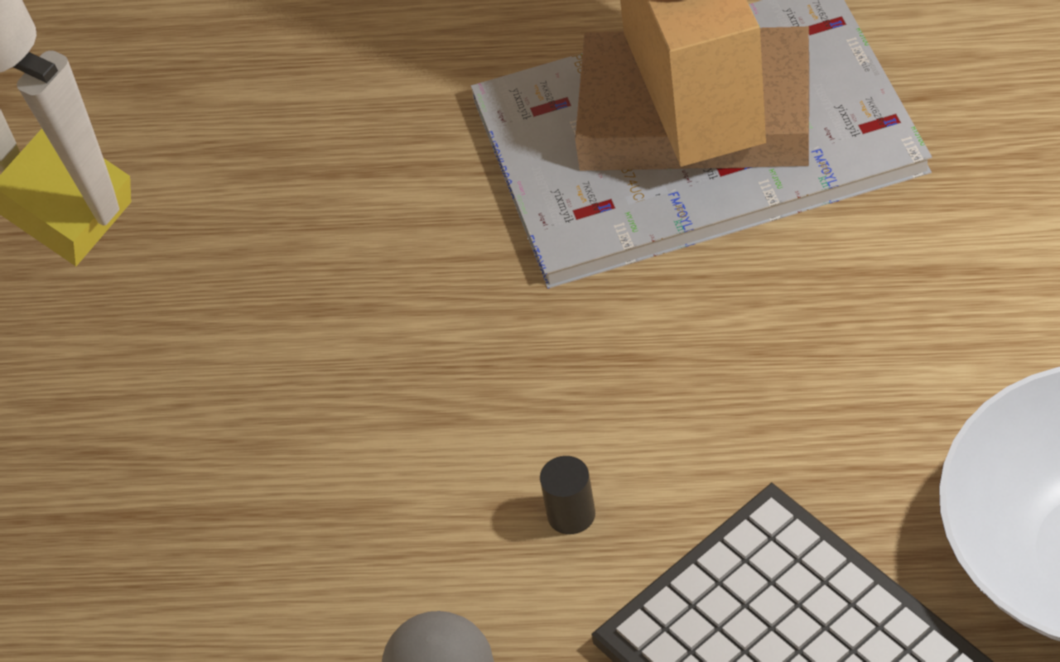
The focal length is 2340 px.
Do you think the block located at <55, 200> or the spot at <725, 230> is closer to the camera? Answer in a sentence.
The nearer one is the block located at <55, 200>.

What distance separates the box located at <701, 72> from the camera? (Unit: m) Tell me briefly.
Roughly 1.28 meters.

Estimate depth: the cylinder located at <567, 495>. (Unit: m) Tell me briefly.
Roughly 1.22 meters from the viewpoint.

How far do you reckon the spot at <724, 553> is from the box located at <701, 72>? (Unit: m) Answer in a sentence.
I'd say 0.27 meters.

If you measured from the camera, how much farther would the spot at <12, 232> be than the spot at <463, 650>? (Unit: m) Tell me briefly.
by 0.28 meters

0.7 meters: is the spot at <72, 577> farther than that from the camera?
yes

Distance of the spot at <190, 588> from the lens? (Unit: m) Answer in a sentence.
I'd say 1.25 meters.

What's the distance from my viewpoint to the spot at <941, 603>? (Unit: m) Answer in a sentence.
I'd estimate 1.19 meters.

